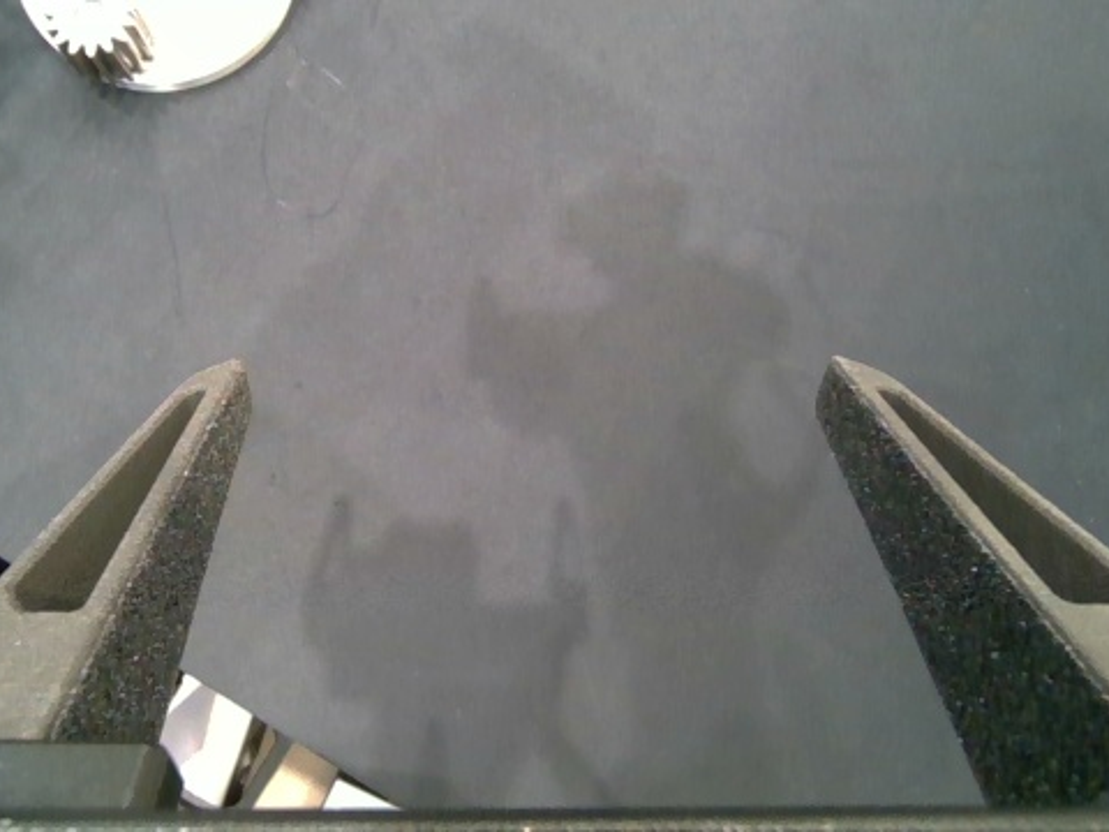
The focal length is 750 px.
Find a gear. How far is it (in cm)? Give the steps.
Position in the image: (88, 45)
Opposite edges: (51, 41), (151, 41)
Size in the image = 151 − 51 = 100 px
Physical size ≈ 4.6 cm
Depth = focal length × physical size / size in the image = 750 × 4.6 / 100 = 34.5 cm
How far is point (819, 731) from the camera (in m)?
0.354
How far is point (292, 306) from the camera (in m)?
0.362
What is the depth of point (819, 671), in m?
0.356
